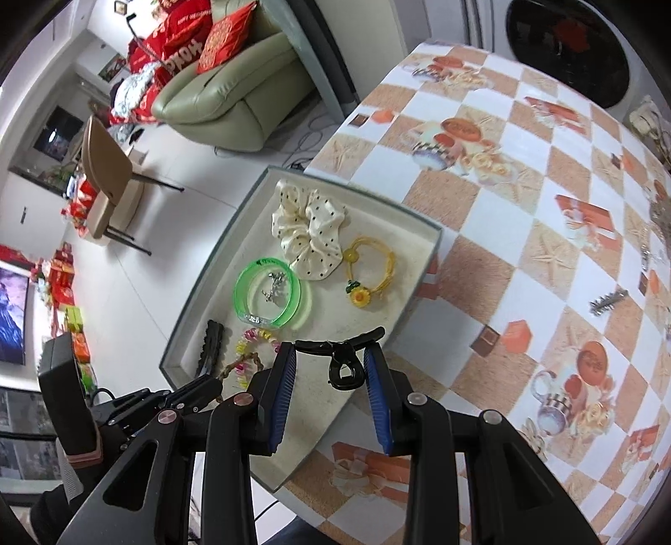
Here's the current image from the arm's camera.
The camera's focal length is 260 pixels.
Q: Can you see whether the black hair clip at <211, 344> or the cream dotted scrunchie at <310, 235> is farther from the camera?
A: black hair clip
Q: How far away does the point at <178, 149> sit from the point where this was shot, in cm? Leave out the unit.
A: 153.9
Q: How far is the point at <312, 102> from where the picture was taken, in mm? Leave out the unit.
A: 1117
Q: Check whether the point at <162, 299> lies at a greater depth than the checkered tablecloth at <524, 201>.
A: Yep
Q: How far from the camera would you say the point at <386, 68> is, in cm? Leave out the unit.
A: 66.7
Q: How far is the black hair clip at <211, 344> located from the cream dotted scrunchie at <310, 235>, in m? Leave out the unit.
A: 0.172
